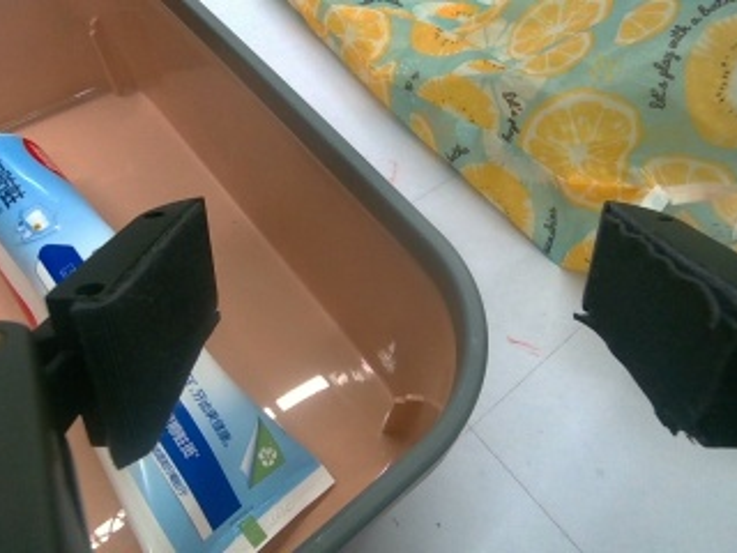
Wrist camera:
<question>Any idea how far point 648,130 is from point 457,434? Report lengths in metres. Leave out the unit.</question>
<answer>0.173</answer>
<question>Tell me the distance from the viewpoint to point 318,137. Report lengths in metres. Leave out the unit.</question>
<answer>0.134</answer>
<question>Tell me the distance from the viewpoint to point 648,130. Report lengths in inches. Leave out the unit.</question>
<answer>8.2</answer>
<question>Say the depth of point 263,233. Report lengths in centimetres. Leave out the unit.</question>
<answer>21.8</answer>
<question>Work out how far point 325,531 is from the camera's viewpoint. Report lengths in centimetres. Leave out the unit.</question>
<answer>9.0</answer>
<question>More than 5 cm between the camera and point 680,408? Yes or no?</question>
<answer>Yes</answer>
